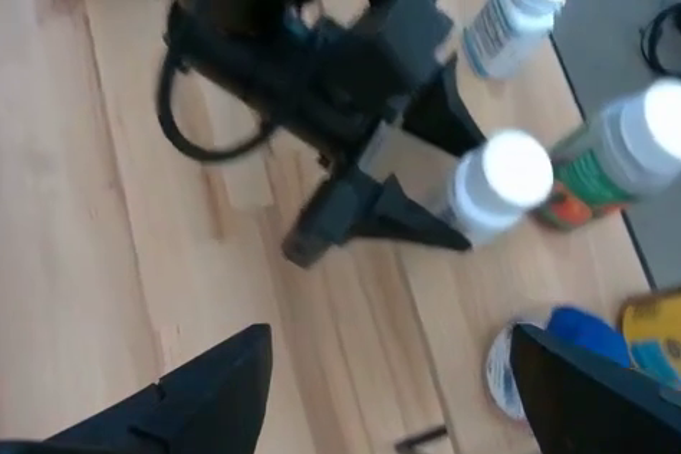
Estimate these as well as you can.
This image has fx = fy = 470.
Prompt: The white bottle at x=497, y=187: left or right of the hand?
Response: The white bottle at x=497, y=187? right.

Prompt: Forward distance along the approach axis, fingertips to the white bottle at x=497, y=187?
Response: About 14.6 cm.

